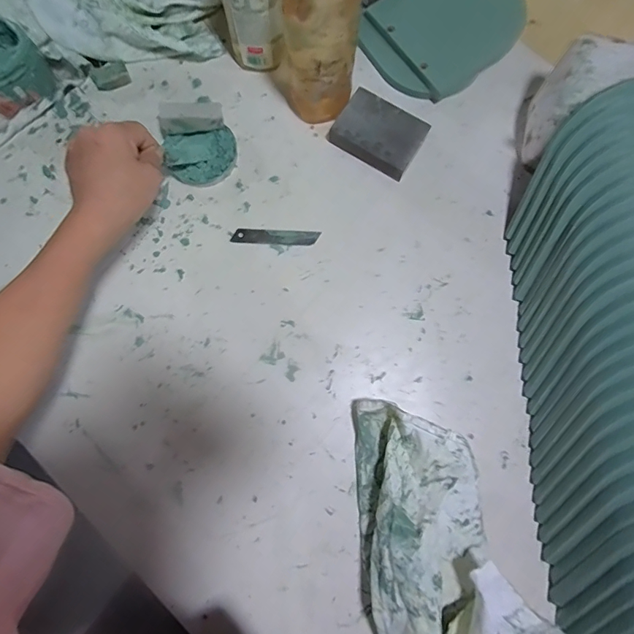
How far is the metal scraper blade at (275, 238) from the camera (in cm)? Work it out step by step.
Opposite edges: (232, 235), (317, 239)
Physical size ~ 9.8 cm
Apparent size = sqrt((317 - 232)**2 + (239 - 235)**2) = 85 px
Focal length ~ 410 px
Depth = focal length * physical size / apparent size = 410 * 9.8 / 85 = 47.3 cm
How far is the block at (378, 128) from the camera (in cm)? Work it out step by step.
Opposite edges: (341, 112), (415, 155)
Physical size ~ 10.2 cm
Apparent size = sqrt((415 - 341)**2 + (155 - 112)**2) = 86 px
Depth = focal length * physical size / apparent size = 410 * 10.2 / 86 = 48.6 cm
